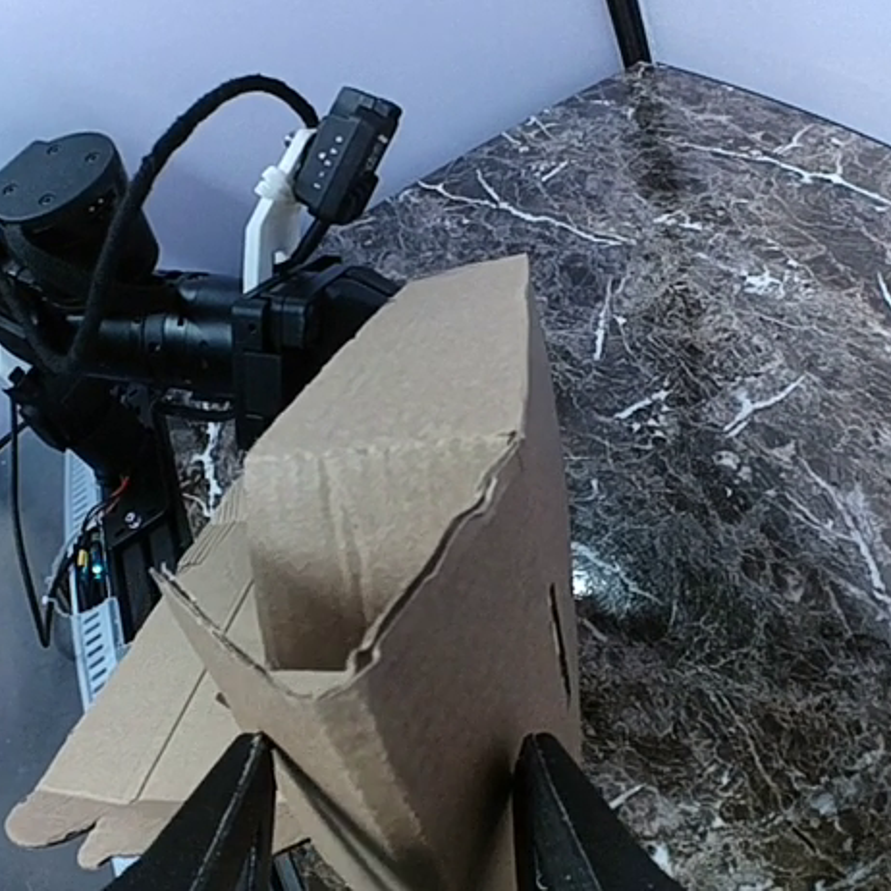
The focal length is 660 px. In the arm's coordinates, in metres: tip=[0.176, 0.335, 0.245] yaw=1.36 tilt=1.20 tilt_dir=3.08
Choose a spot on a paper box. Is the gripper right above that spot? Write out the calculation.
Paper box: pixel (342, 600)
Where the gripper would land: (583, 852)
Offset right in the picture ≈ -0.006 m
Offset up in the picture ≈ 0.026 m
Picture right, in the arm's axes = (cos(yaw), sin(yaw)) = (cos(1.36), sin(1.36)) = (0.209, 0.978)
Picture up, in the arm's axes = (-sin(yaw), cos(yaw)) = (-0.978, 0.209)
Move = offset right × picture right + offset up × picture up = -0.006 × (0.209, 0.978) + 0.026 × (-0.978, 0.209) = (-0.027, 0.000) m
Goal = tip + move = (0.176, 0.335) + (-0.027, 0.000) = (0.149, 0.335) m
Length of the move = √((-0.027)² + 0.000²) = 0.027 m
Lined up (within 0.02 m)? 0.027 ≥ 0.02, so no
